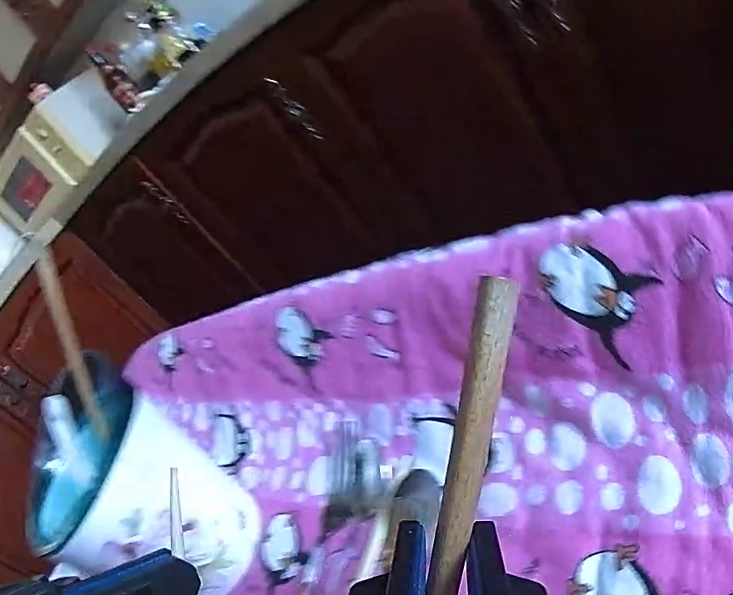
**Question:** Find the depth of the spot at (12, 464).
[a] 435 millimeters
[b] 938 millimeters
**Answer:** b

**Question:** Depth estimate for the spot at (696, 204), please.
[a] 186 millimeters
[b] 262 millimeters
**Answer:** a

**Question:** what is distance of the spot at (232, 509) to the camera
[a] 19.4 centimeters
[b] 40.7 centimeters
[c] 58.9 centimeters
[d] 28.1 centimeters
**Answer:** d

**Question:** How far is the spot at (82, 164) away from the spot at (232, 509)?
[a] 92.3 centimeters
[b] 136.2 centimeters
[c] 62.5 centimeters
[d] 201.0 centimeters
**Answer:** b

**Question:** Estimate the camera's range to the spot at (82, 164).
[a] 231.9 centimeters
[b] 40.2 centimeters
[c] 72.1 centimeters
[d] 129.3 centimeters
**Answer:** d

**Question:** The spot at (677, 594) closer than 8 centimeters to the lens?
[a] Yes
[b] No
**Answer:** b

